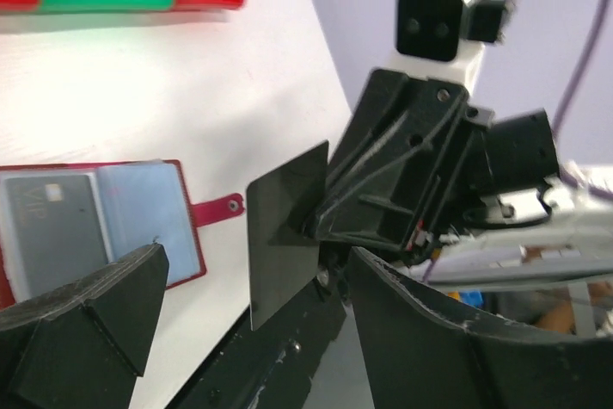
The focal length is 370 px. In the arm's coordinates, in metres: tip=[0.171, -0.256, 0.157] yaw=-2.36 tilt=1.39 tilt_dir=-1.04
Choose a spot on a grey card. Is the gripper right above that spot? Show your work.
Grey card: pixel (56, 228)
Spot straight below the gripper: (253, 252)
Gap right in the image ≈ -0.018 m
Gap up in the image ≈ 0.033 m
Image right, in the arm's axes = (cos(yaw), sin(yaw)) = (cos(-2.36), sin(-2.36)) = (-0.710, -0.704)
Image up, in the arm's axes = (-sin(yaw), cos(yaw)) = (0.704, -0.710)
Move = gap right · image right + gap up · image up = -0.018 · (-0.710, -0.704) + 0.033 · (0.704, -0.710) = (0.036, -0.011) m
Target = tip + move = (0.171, -0.256) + (0.036, -0.011) = (0.207, -0.267) m
Length of the move = √(0.036² + (-0.011)²) = 0.038 m
Lined up (within 0.02 m)? 0.038 ≥ 0.02, so no
